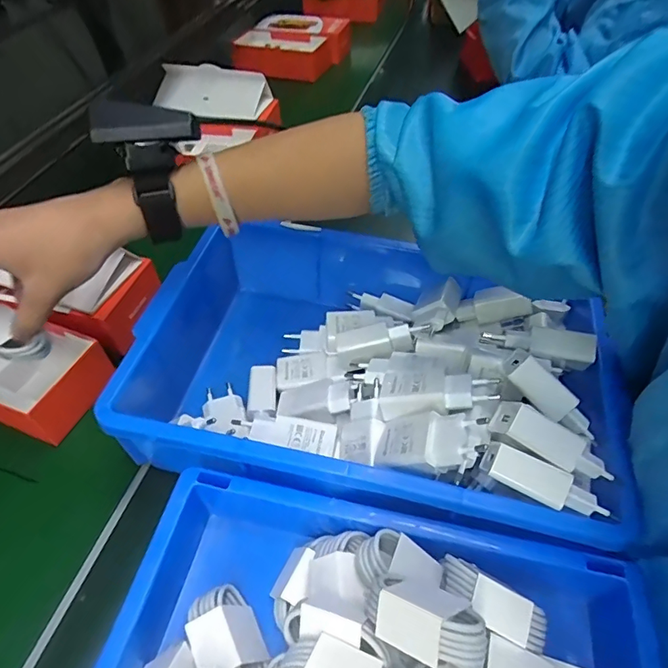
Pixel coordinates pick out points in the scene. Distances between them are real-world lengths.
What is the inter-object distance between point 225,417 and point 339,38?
835mm

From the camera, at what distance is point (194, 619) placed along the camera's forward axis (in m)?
0.299

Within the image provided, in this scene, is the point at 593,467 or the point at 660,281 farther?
the point at 593,467

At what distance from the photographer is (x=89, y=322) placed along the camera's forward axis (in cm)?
45.7

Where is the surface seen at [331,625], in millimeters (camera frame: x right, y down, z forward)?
(-1, 158, 261)

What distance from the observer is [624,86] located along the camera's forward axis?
0.220 m

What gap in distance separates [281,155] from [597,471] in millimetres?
305

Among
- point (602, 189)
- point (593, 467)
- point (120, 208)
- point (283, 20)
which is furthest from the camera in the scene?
point (283, 20)

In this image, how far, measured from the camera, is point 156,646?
311mm

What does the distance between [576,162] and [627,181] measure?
26 millimetres

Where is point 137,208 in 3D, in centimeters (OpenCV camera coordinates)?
(-13.5, -8.6, 33.0)

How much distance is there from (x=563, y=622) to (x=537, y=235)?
0.264 m

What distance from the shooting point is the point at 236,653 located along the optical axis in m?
0.288

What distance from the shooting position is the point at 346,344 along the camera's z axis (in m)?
0.416

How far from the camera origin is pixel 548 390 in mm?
331

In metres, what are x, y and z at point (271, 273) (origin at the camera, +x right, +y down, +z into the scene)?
(-0.066, -0.064, 0.509)

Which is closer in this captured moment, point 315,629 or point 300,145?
point 315,629

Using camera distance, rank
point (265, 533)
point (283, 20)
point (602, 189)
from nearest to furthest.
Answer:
point (602, 189), point (265, 533), point (283, 20)

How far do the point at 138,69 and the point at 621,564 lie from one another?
1.393m

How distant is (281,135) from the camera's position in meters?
0.353

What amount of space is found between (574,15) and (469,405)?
73.5 centimetres

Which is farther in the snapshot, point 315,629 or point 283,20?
point 283,20

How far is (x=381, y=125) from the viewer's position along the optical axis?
338 millimetres
